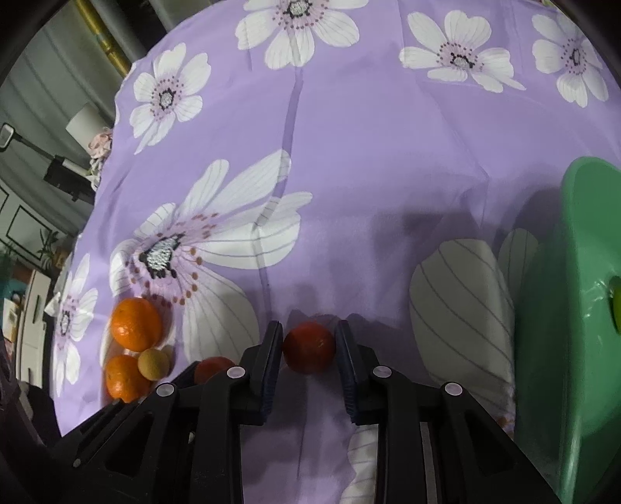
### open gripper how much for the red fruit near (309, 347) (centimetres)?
Roughly 2.5 centimetres

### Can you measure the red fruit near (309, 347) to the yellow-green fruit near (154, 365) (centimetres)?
Roughly 12.4 centimetres

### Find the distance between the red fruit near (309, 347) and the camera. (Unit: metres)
Roughly 0.105 metres

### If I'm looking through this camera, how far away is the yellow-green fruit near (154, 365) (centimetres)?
Roughly 13.8 centimetres

